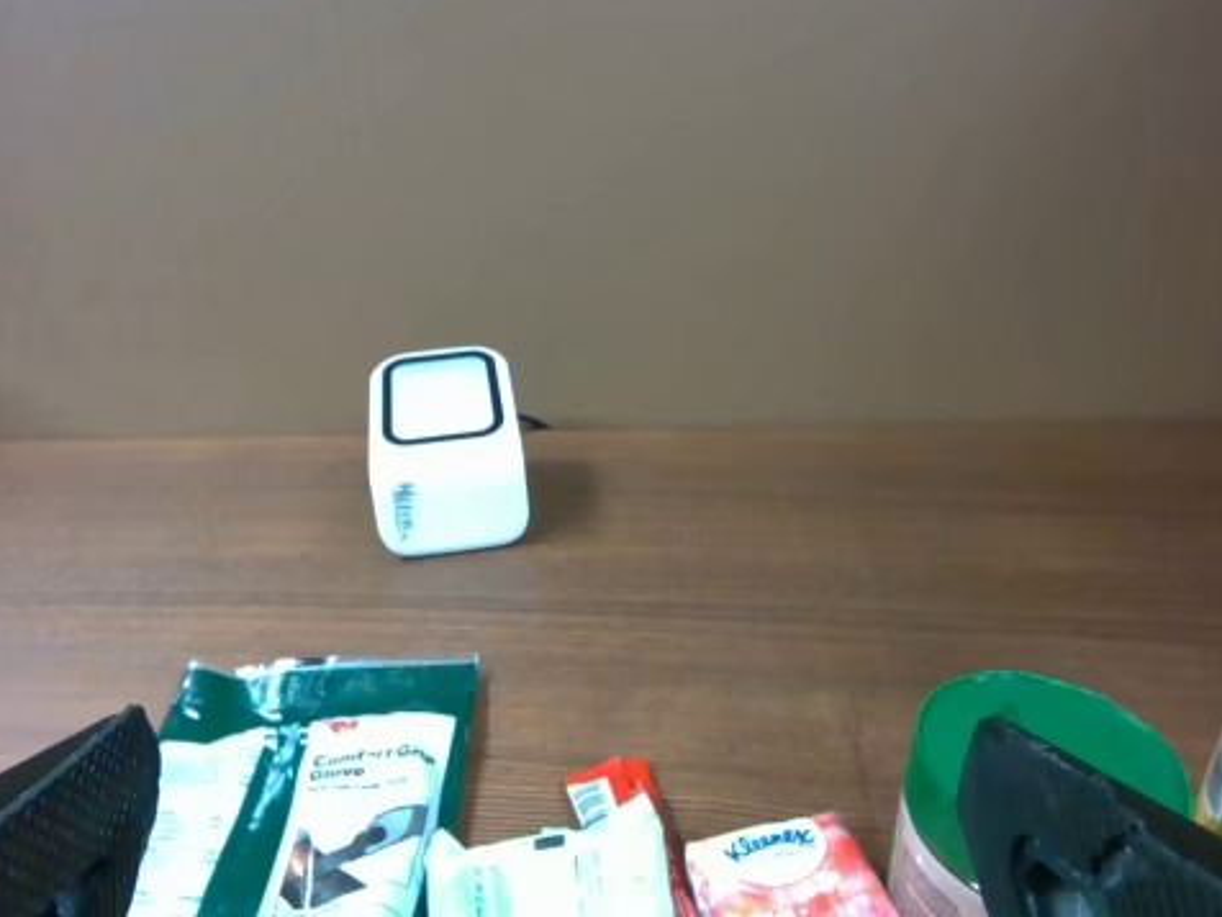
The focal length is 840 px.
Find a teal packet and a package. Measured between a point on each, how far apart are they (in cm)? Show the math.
Teal packet: at (314, 746), depth ~ 35.1 cm
Package: at (776, 869), depth ~ 25.7 cm
Gap across the image ~ 17.1 cm
Depth gap = 35.1 - 25.7 = 9.4 cm
Distance = sqrt(gap across the image**2 + depth gap**2) = sqrt(17.1**2 + 9.4**2) = 19.5 cm
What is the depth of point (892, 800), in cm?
31.0
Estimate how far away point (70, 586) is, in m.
0.49
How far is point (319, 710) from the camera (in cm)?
37.1
